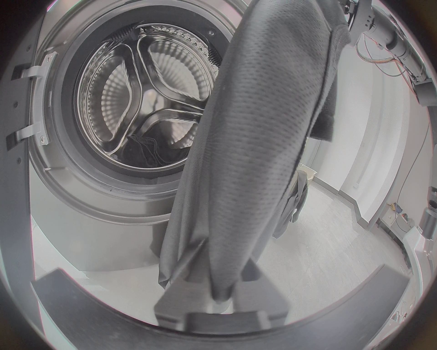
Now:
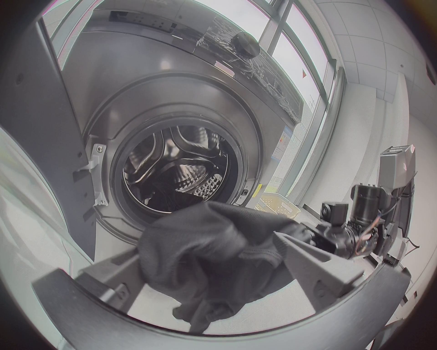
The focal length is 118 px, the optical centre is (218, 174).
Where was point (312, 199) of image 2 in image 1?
[321, 169]
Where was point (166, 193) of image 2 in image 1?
[144, 144]
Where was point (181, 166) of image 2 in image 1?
[168, 122]
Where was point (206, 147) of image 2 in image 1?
[197, 98]
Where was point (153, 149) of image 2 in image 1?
[130, 103]
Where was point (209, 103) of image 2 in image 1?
out of view
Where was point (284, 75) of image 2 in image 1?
out of view
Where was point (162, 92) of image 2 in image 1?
out of view
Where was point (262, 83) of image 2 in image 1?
out of view
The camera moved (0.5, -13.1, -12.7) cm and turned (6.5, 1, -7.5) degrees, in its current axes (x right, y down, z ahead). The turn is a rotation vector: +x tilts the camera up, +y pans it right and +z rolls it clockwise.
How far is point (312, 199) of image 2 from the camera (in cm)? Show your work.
Match in image 1: (321, 169)
Lens distortion: too large to triangulate
Depth ≈ 175.4 cm
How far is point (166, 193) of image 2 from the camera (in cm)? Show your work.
Match in image 1: (144, 144)
Lens distortion: too large to triangulate
Depth ≈ 39.6 cm
